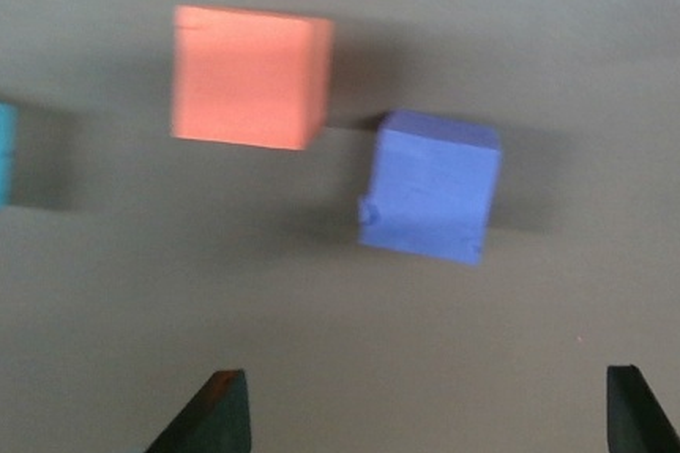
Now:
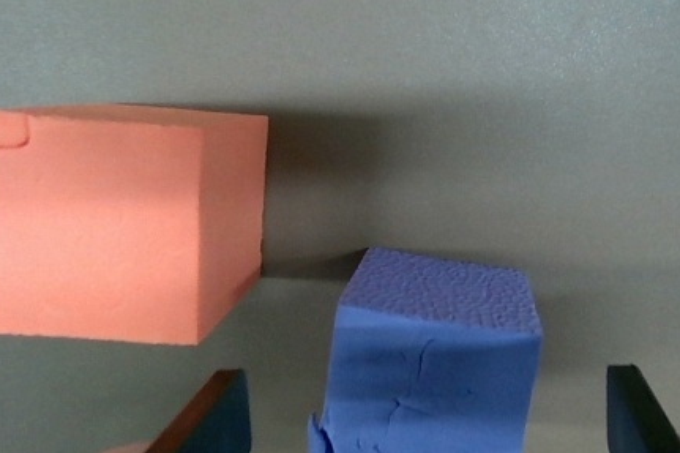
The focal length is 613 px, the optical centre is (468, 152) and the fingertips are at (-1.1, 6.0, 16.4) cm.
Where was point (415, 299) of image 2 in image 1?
[428, 132]
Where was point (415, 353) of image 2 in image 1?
[427, 160]
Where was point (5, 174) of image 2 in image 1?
[188, 44]
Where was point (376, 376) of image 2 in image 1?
[403, 173]
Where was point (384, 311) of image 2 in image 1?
[410, 134]
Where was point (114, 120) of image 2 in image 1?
[255, 15]
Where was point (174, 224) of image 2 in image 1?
[288, 77]
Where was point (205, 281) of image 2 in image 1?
[303, 114]
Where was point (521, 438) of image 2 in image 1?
[486, 214]
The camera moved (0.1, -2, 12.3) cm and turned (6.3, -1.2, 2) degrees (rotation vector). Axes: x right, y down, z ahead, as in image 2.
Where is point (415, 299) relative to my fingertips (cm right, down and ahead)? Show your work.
Match in image 1: (428, 132)
Lens distortion: small
Corrected for the turn = (428, 132) rotated by (-6.3, 1.2, -2) degrees = (441, 201)
Parallax in y = 201 - 299 = -98 px
Pixels from centre = 201 - 152 = 49 px
Depth = (focal length * move down - pixels from centre * move ahead) / parallax = (613 * (-2) - 49 * 12.3) / (-98) = (-1226 - 602.7) / (-98) = -1828.7 / (-98) = 18.7 cm
Right of the camera = (x - centre x) * depth / focal length = (415 - 468) * 18.7 / 613 = -1.6 cm
Down from the camera = (y - centre y) * depth / focal length = (299 - 152) * 18.7 / 613 = 4.5 cm
From the fingertips = (right, down, depth) - fingertips = (-1.6, 4.5, 18.7) - (-1.1, 6.0, 16.4) = (-0.5, -1.5, 2.3) cm
Would closing now pinch that exact spot? no
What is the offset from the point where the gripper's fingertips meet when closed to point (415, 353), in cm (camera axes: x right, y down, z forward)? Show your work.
Match in image 1: (427, 160)
Lens distortion: small
Corrected for the turn = (427, 160) rotated by (-6.3, 1.2, -2) degrees = (441, 229)
Parallax in y = 229 - 353 = -124 px
Pixels from centre = 229 - 152 = 77 px
Depth = (focal length * move down - pixels from centre * move ahead) / parallax = (613 * (-2) - 77 * 12.3) / (-124) = (-1226 - 947.1) / (-124) = -2173.1 / (-124) = 17.5 cm
Right of the camera = (x - centre x) * depth / focal length = (415 - 468) * 17.5 / 613 = -1.5 cm
Down from the camera = (y - centre y) * depth / focal length = (353 - 152) * 17.5 / 613 = 5.7 cm
From the fingertips = (right, down, depth) - fingertips = (-1.5, 5.7, 17.5) - (-1.1, 6.0, 16.4) = (-0.4, -0.3, 1.1) cm
Would closing now pinch that exact spot? maybe
